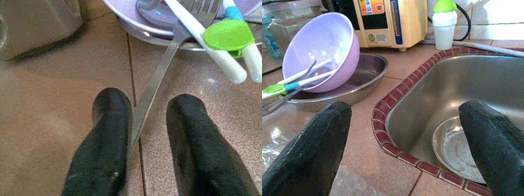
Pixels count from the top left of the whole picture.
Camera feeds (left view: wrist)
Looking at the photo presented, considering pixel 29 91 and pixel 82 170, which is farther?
pixel 29 91

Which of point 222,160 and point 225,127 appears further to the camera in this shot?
point 225,127

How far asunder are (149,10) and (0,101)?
169mm

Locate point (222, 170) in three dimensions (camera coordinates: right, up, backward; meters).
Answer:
(0.025, -0.020, -0.060)

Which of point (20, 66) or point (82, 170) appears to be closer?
point (82, 170)

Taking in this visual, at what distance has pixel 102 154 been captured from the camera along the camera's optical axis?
62 millimetres

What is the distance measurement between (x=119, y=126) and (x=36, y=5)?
0.587 feet

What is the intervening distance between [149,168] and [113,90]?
0.058m

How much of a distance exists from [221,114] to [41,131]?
135 millimetres

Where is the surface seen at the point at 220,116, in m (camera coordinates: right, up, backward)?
(0.055, -0.012, -0.136)

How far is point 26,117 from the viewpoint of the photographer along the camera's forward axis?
0.194m

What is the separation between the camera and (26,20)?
0.211 meters

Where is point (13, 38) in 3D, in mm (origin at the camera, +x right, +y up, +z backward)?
(-119, 60, -224)

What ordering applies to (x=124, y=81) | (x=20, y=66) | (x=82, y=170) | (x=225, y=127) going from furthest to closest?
(x=20, y=66)
(x=124, y=81)
(x=225, y=127)
(x=82, y=170)

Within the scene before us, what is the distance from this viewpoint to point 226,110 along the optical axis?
0.451 ft

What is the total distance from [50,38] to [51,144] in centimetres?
11.6

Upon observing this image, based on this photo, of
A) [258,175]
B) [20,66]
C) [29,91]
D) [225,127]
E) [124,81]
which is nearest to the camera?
[258,175]

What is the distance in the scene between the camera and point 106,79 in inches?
7.54

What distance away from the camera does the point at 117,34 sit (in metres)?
0.225

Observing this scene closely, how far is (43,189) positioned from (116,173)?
0.111m

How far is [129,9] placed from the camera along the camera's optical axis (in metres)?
0.171

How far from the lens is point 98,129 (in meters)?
0.073

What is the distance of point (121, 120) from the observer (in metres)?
0.077
